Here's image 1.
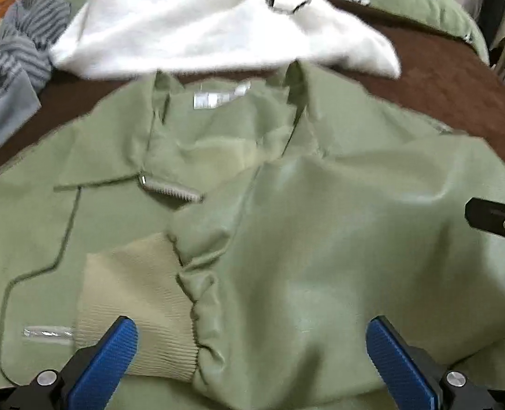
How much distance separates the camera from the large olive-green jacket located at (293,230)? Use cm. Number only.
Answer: 15.9
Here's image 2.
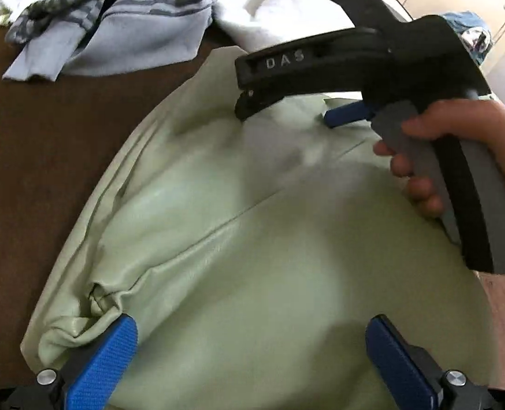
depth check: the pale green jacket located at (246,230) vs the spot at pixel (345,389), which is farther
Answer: pale green jacket located at (246,230)
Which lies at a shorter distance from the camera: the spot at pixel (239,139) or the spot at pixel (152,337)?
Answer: spot at pixel (152,337)
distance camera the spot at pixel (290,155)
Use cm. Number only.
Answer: 20.6
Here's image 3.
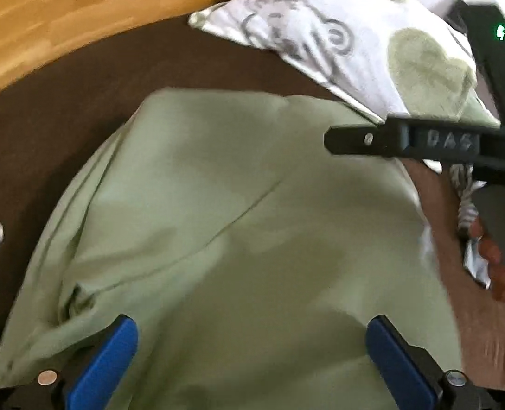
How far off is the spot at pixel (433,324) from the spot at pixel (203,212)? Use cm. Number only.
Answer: 14.6
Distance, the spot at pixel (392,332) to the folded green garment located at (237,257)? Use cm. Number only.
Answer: 9.4
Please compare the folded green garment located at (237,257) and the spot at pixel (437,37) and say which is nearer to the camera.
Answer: folded green garment located at (237,257)
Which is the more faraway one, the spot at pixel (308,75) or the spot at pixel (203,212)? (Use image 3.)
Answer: spot at pixel (308,75)
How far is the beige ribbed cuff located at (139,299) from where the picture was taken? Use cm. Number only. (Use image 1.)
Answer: 14.0
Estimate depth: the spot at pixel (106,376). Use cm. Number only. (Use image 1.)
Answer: 7.2
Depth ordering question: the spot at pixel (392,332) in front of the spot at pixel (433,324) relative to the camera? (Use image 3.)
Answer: Yes.
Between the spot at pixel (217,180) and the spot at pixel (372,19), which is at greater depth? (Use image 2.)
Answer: spot at pixel (217,180)
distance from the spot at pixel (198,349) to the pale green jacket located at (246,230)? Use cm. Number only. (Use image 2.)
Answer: 7.1
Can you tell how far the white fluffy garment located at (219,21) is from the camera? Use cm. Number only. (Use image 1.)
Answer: 36.0
